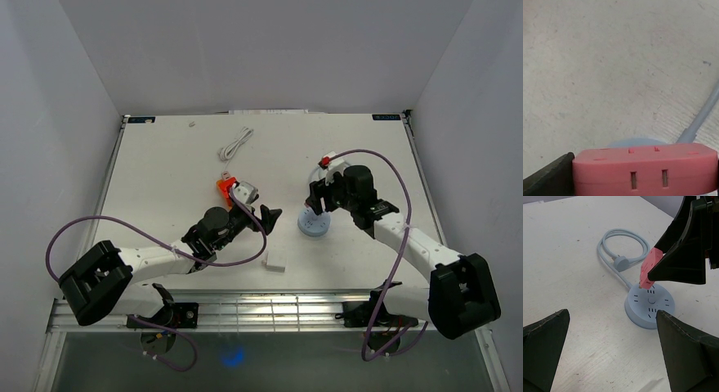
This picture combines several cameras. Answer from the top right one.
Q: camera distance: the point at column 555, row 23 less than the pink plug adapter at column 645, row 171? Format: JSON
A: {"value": false}
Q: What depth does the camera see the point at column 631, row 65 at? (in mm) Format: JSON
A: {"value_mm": 276}
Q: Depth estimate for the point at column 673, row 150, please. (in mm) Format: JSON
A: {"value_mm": 146}
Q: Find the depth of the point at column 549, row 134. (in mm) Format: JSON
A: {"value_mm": 276}
